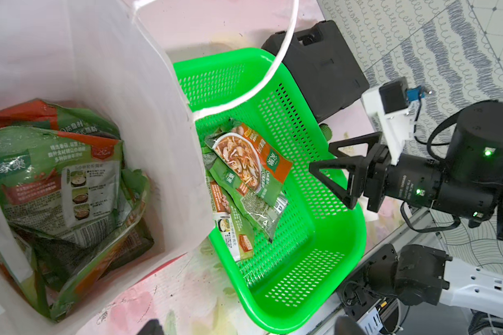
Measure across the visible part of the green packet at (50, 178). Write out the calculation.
True span ≈ 9.8 cm
Edge pixels: (42, 236), (57, 131)
Apparent span = √((57 − 42)² + (236 − 131)²) = 106 px
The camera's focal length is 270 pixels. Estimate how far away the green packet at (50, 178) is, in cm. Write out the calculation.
Depth = focal length × true span ÷ apparent span = 270 × 9.8 ÷ 106 = 25.0 cm
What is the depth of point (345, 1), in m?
0.791
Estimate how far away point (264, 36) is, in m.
0.628
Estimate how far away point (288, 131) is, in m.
0.516
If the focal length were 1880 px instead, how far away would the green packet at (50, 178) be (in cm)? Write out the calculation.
Depth = focal length × true span ÷ apparent span = 1880 × 9.8 ÷ 106 = 173.8 cm
